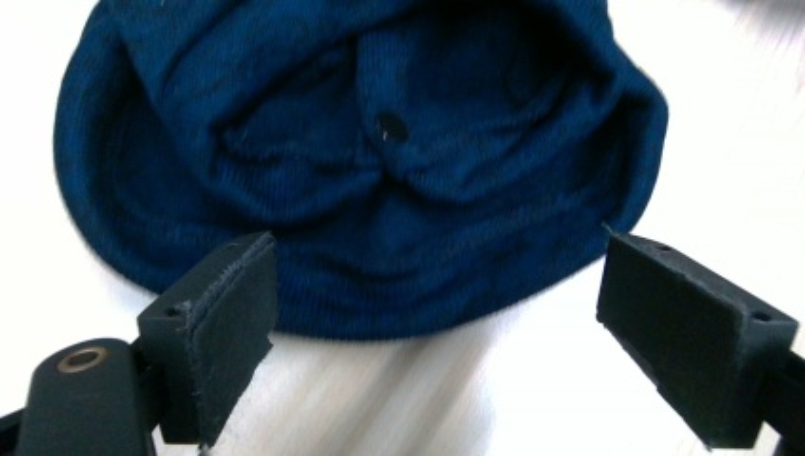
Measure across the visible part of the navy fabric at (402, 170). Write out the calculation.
Actual size ~ 18.7 cm
Edges: (57, 170), (657, 170)
Apparent size = 657 - 57 = 600 px
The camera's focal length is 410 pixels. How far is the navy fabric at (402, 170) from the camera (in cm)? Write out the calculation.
Distance = focal length * actual size / apparent size = 410 * 18.7 / 600 = 12.8 cm
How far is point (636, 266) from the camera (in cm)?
8.1
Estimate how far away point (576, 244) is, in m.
0.130
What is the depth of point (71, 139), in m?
0.121
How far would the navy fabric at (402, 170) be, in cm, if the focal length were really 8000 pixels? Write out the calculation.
Distance = focal length * actual size / apparent size = 8000 * 18.7 / 600 = 249.3 cm
